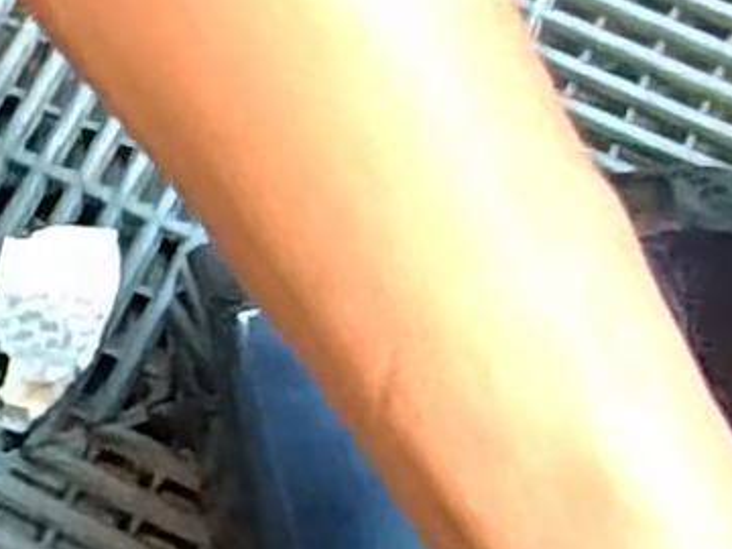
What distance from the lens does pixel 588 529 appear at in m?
0.195

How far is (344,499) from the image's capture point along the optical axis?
1.124 ft

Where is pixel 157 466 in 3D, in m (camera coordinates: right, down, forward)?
(-0.059, 0.055, 0.421)

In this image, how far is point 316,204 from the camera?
0.656 ft

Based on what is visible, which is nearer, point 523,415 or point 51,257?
point 523,415

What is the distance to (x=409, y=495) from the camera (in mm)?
213

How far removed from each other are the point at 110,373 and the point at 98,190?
0.055 m

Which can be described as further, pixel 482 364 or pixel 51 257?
pixel 51 257

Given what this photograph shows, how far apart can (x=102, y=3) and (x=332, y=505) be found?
0.168 metres

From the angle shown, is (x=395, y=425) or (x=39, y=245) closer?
(x=395, y=425)

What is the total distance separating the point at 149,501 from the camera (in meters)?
0.414

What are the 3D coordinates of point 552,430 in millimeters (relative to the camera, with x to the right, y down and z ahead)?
(24, 20, 195)

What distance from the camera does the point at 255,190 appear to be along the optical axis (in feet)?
0.671

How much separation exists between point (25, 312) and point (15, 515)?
5.7 cm

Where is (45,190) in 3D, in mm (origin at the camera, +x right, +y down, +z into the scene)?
(-97, -26, 445)

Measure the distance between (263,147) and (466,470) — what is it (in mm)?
52

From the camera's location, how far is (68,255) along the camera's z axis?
0.431m

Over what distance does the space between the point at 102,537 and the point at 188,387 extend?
4.8 cm

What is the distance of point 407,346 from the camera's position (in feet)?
0.660

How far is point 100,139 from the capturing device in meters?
0.447

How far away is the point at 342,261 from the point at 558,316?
0.030 meters
